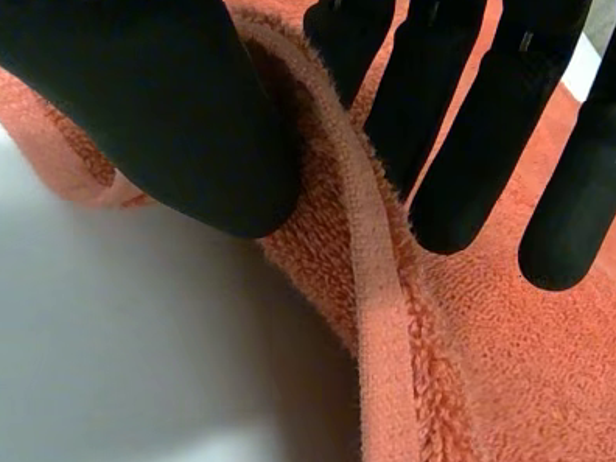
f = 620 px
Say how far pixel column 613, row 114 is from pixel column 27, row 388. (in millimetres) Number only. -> 121
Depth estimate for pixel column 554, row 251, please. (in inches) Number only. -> 4.9
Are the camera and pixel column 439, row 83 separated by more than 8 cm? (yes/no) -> yes
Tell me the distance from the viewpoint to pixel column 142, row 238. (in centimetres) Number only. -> 14.0
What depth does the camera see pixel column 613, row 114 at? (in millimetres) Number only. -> 118
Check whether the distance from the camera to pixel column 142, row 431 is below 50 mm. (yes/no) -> no
